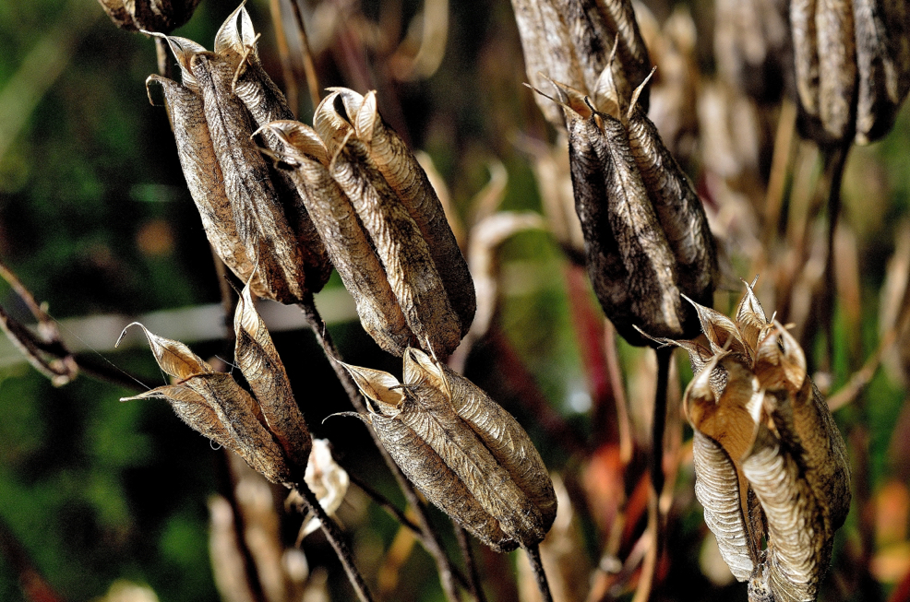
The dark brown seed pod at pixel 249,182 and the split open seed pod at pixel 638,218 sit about 1 inch from each other.
